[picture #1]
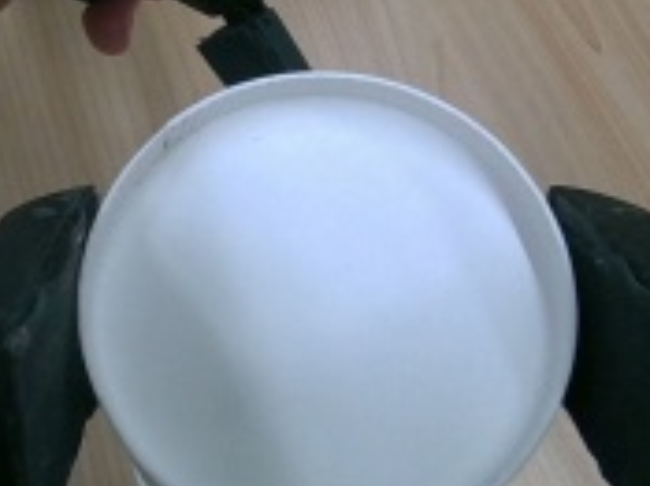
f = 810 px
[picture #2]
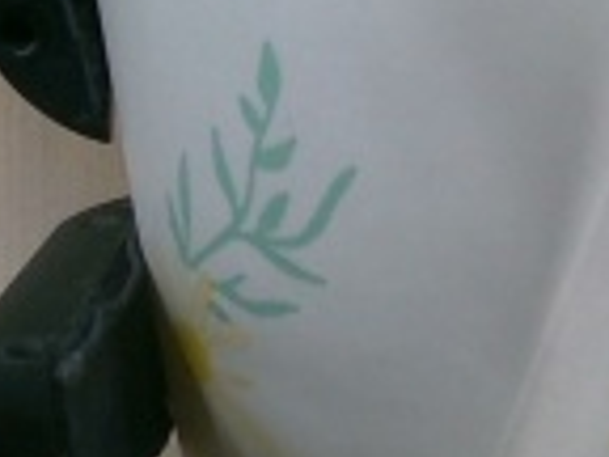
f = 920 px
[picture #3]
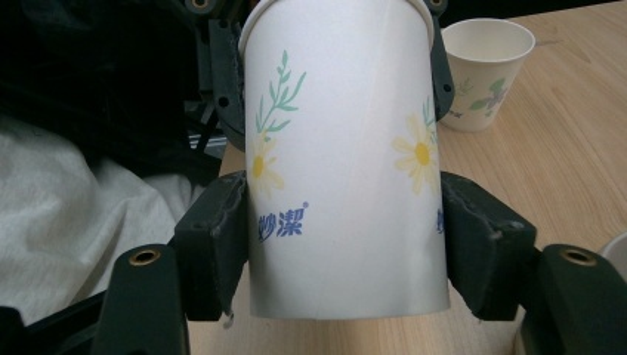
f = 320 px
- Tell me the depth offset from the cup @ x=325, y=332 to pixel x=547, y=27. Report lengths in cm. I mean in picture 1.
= 24.2
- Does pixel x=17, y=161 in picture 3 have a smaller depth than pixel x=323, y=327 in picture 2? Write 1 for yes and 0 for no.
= 0
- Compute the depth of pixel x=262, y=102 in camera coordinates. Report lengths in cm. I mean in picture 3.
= 10.1
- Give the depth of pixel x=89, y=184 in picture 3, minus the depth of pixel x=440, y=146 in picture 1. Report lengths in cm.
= 16.5
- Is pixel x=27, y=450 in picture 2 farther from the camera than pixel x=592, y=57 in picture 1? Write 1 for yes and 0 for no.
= 0
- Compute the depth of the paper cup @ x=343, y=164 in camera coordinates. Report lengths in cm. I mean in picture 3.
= 8.8
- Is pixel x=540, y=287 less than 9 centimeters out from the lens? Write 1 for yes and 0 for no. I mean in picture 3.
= 1
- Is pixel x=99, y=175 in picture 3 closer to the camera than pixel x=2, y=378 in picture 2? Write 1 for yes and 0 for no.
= 0
